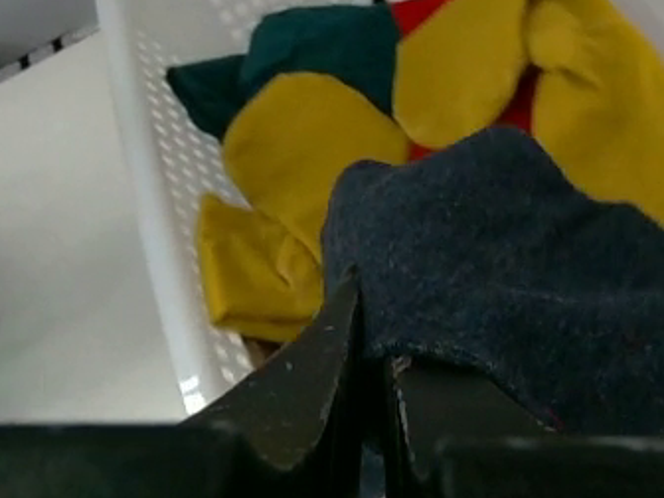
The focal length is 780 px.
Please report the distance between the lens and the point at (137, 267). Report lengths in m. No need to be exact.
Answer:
0.47 metres
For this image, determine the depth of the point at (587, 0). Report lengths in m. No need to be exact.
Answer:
0.33 metres
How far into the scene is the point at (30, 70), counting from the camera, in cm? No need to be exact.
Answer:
58 centimetres
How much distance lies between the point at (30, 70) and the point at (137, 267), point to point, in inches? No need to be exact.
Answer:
8 inches
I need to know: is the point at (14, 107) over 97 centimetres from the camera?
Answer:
no
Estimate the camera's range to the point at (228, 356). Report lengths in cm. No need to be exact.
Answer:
31 centimetres
